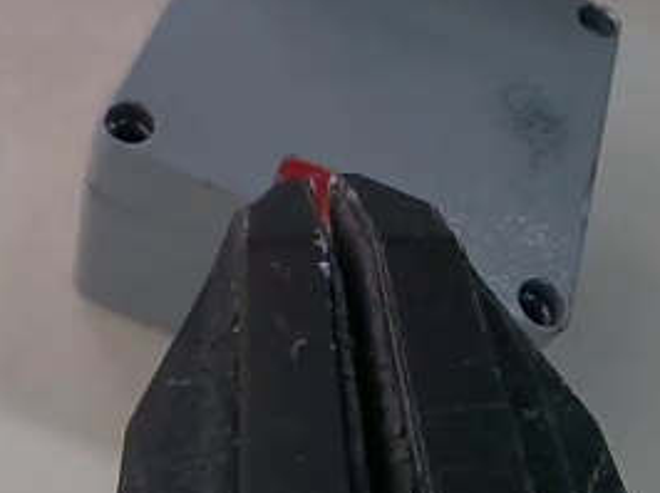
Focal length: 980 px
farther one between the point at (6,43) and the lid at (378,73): point at (6,43)
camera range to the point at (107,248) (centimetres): 16.6
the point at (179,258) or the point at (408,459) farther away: point at (179,258)
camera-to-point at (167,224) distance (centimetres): 15.4
